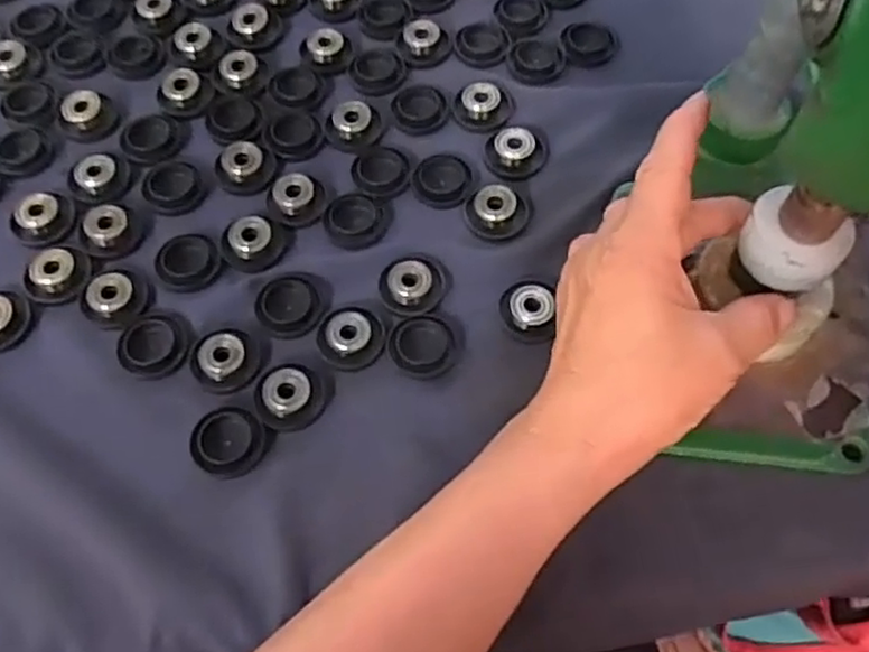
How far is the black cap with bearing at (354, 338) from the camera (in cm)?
37.4
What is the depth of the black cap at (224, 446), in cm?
35.2
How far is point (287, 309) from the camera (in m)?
0.383
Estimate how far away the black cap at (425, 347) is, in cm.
37.4
